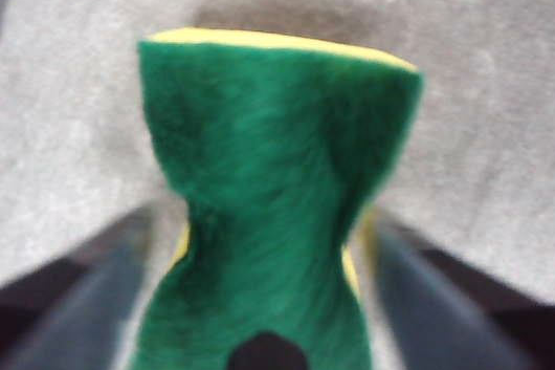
in-plane offset from the gripper's centerline to the sponge: Right by 0.4 centimetres / up by 3.3 centimetres
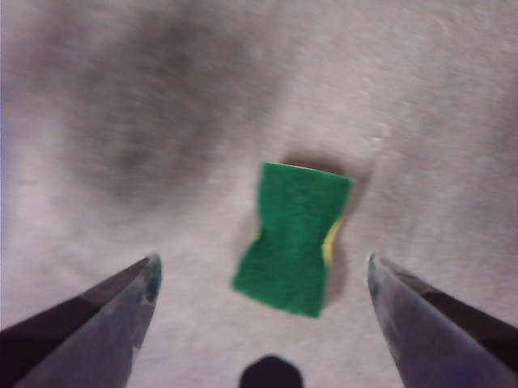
in-plane offset from the gripper's centerline to the sponge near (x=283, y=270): Right by 1.3 centimetres / down by 6.8 centimetres
